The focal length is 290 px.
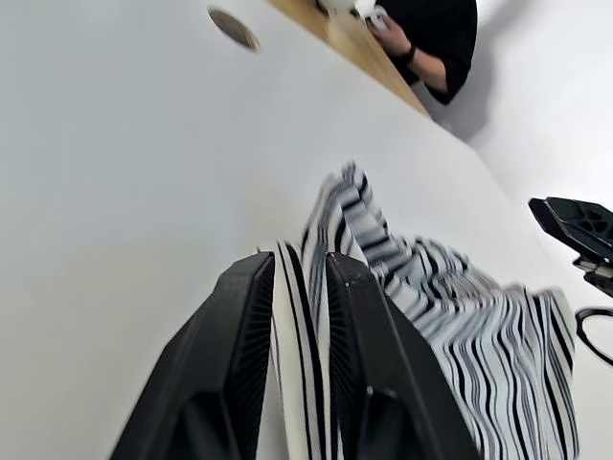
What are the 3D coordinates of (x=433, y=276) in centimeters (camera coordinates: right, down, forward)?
(10.4, 2.5, 24.3)

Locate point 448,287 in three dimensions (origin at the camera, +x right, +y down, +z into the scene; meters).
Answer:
(0.118, 0.035, 0.246)

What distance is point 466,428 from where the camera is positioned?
0.051 meters

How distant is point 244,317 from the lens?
63 millimetres

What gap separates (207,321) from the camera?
6.2 centimetres

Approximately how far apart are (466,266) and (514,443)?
0.490ft

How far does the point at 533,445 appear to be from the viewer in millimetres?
208

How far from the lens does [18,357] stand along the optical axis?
81 millimetres

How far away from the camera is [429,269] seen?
0.245 metres

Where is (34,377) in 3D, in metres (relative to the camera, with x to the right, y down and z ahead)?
(-0.078, 0.037, 0.081)

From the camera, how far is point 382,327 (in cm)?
6.1

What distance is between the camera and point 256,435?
2.59 inches

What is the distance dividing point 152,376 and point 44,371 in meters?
0.052

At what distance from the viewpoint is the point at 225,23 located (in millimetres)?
270
